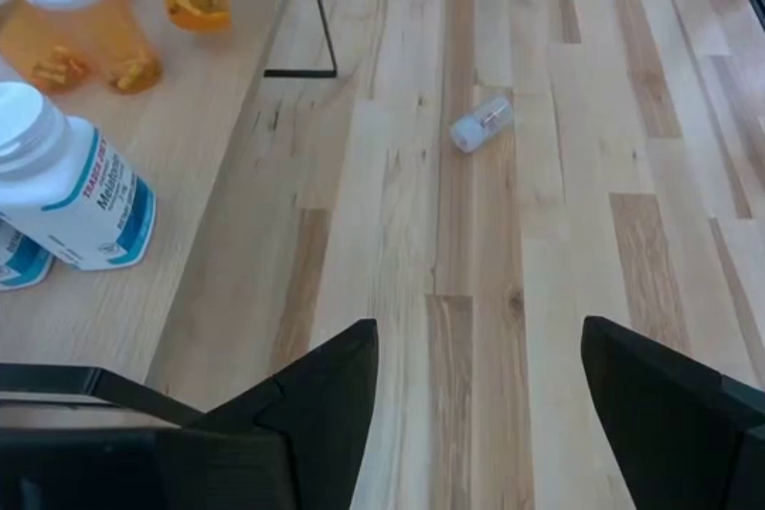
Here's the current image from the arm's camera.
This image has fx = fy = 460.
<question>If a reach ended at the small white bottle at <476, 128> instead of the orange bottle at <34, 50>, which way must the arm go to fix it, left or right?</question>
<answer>Left.</answer>
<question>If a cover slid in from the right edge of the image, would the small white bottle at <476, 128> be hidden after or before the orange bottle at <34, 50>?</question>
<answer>Before.</answer>
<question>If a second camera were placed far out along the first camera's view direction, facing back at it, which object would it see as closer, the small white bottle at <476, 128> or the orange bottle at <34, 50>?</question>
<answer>The small white bottle.</answer>
